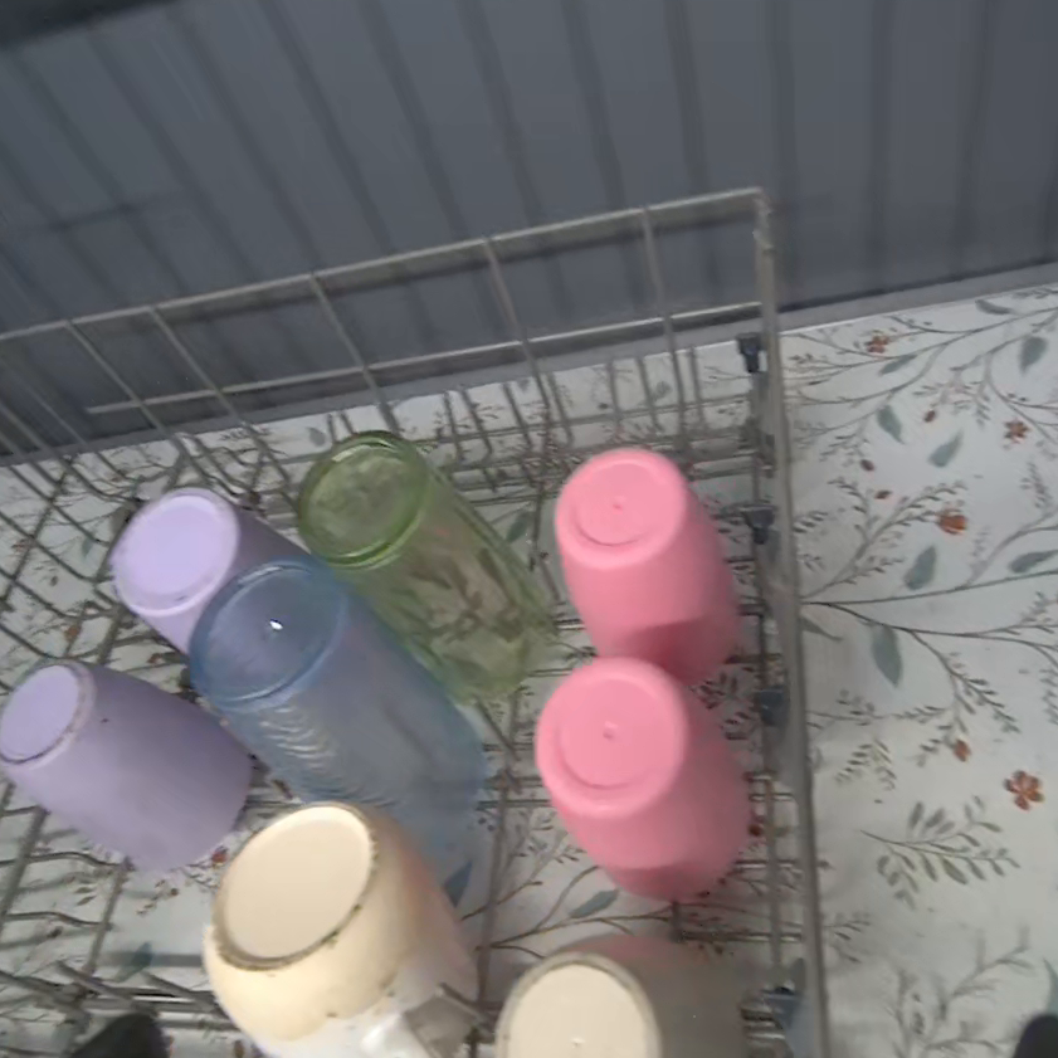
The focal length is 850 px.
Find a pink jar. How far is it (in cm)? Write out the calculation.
Pixel: (637, 529)
Opposite edges: (570, 594), (718, 544)
Size in the image = √((718 − 570)² + (594 − 544)²) = 156 px
True size ≈ 6.7 cm
Distance from the camera = focal length × true size ÷ size in the image = 850 × 6.7 ÷ 156 = 36.5 cm
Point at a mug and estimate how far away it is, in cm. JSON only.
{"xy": [335, 954], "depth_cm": 30.2}
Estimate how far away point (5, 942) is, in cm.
50.3
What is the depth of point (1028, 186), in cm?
55.3
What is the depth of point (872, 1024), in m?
0.365
